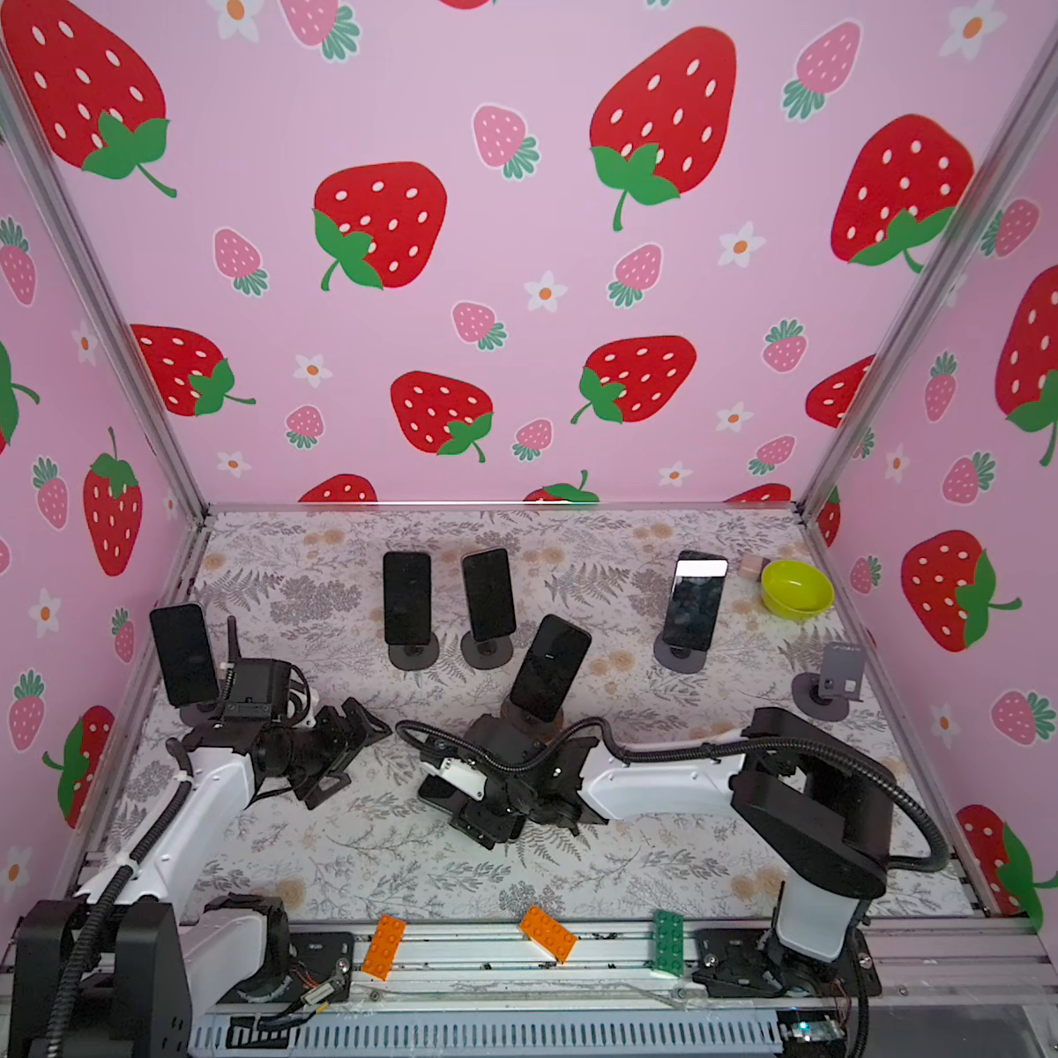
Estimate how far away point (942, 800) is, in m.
0.93
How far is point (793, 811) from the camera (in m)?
0.48
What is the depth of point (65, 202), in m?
0.83
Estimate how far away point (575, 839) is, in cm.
84.6
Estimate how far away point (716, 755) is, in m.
0.53
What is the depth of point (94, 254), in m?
0.89
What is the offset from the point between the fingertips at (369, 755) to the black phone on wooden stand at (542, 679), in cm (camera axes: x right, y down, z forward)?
24.8, -7.1, 17.0
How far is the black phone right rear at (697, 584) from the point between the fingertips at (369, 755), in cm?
53.5
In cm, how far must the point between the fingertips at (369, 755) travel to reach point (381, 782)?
7.1
